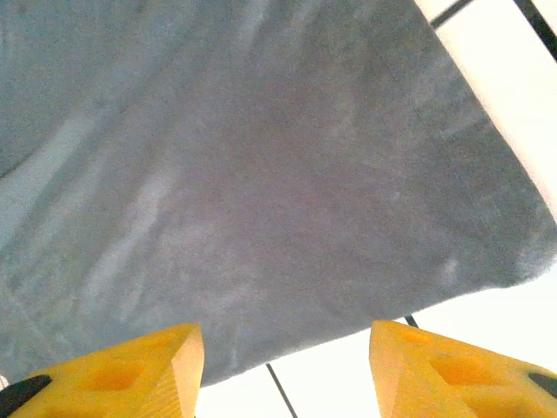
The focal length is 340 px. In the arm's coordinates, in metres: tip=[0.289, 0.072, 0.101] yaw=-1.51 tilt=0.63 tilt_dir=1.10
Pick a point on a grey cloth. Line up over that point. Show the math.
Grey cloth: at (281, 174)
Spot straight below the gripper: (382, 257)
Error right in the image ≈ -0.057 m
Error up in the image ≈ 0.040 m
Image right, in the arm's axes = (cos(yaw), sin(yaw)) = (cos(-1.51), sin(-1.51)) = (0.061, -0.998)
Image up, in the arm's axes = (-sin(yaw), cos(yaw)) = (0.998, 0.061)
Move = error right × image right + error up × image up = -0.057 × (0.061, -0.998) + 0.040 × (0.998, 0.061) = (0.036, 0.059) m
Goal = tip + move = (0.289, 0.072) + (0.036, 0.059) = (0.325, 0.131) m
Distance to move = √(0.036² + 0.059²) = 0.069 m
Lined up already (within 0.02 m)? 0.069 ≥ 0.02, so no
